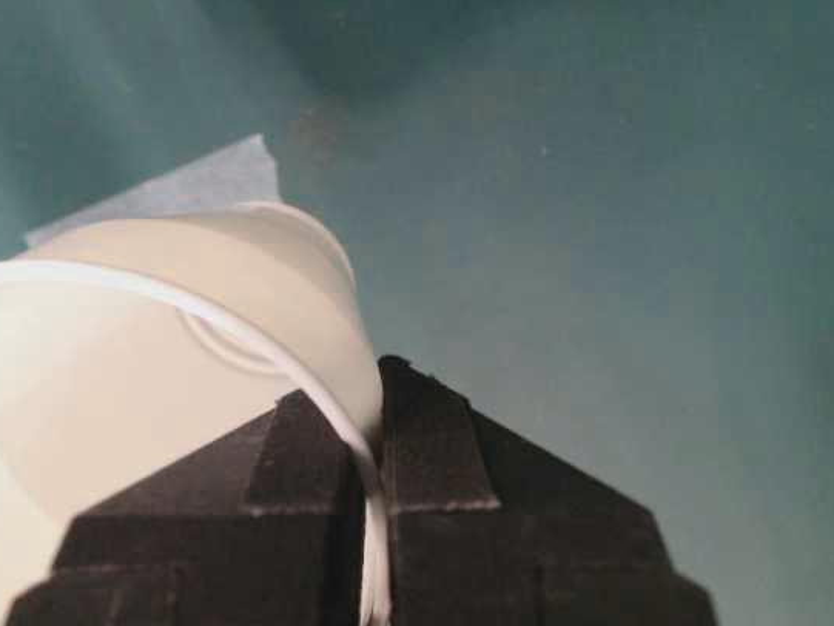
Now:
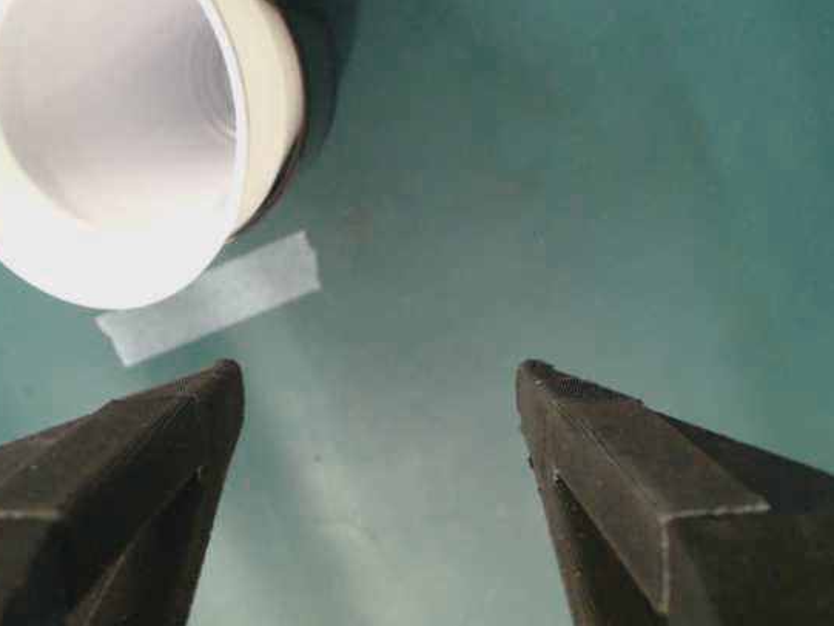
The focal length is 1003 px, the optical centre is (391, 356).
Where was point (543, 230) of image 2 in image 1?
[542, 143]
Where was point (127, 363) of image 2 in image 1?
hidden
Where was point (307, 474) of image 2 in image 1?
hidden
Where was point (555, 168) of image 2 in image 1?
[558, 66]
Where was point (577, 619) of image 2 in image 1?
on the gripper
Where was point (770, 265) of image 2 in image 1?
[818, 190]
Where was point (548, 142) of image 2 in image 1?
[548, 33]
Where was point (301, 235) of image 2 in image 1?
[256, 145]
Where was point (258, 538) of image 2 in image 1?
hidden
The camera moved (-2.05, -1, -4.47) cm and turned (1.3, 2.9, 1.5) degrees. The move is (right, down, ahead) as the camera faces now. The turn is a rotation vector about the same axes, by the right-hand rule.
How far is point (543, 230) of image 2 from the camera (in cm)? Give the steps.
In image 1: (542, 143)
Lens distortion: small
With the camera's turn undone = (542, 143) rotated by (-1.3, -2.9, -1.5) degrees = (485, 165)
Disparity in y = 165 − 230 = -65 px
Pixels from centre = 165 − 356 = -191 px
Depth = (focal length × move down − pixels from centre × move ahead) / disparity = (1003 × (-1) − (-191) × (-4.47)) / (-65) = (-1003 − 853.77) / (-65) = -1856.77 / (-65) = 28.6 cm
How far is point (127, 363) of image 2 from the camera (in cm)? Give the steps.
In image 1: hidden, so can't triangulate
Depth ≈ 30.8 cm
